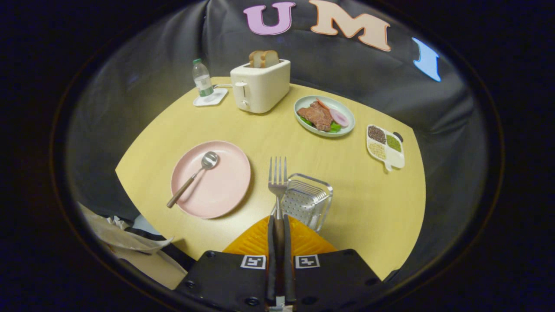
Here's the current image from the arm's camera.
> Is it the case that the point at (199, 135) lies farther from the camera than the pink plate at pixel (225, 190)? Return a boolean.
true
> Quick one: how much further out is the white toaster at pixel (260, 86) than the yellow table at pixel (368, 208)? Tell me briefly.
Close to 5.4 centimeters.
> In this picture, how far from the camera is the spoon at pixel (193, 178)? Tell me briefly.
Roughly 29.2 centimeters.
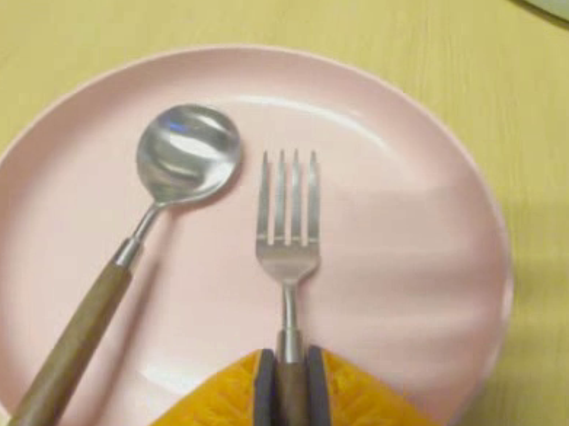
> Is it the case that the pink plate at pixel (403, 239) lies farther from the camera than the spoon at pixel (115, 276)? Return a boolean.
true
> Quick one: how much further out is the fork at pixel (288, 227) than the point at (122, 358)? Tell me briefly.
Close to 2.8 centimeters.
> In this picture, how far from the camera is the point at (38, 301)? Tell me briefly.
Roughly 17.5 centimeters.
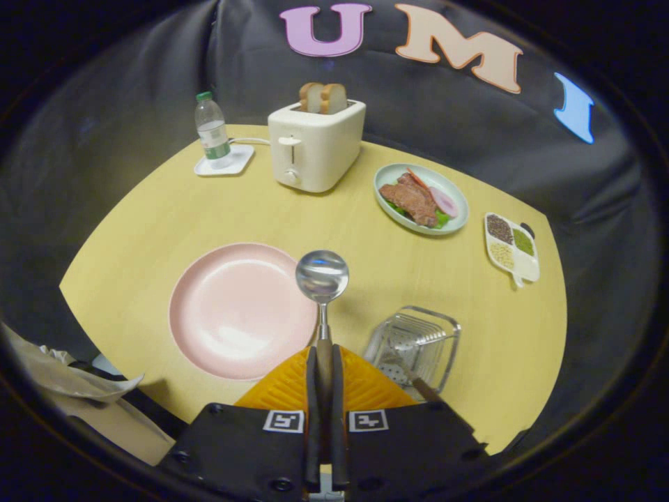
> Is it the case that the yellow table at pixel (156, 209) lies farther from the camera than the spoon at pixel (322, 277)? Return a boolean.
true
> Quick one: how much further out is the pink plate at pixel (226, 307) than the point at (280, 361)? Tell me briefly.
Close to 4.7 centimeters.
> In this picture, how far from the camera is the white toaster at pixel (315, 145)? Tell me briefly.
Roughly 32.1 centimeters.
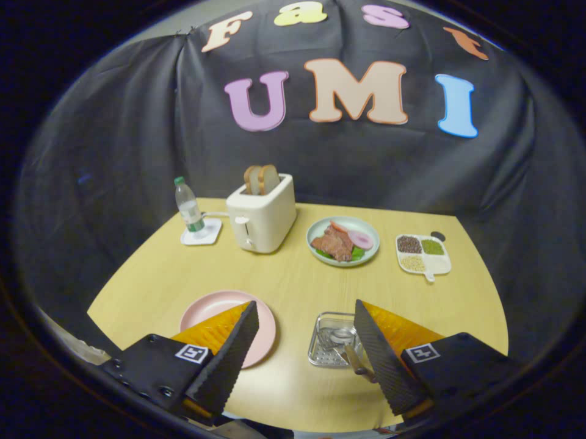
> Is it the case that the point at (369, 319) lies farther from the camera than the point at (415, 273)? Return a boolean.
false
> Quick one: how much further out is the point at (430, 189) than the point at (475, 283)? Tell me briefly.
Close to 30.3 centimeters.
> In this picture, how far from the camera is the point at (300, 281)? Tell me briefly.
Roughly 44.0 centimeters.
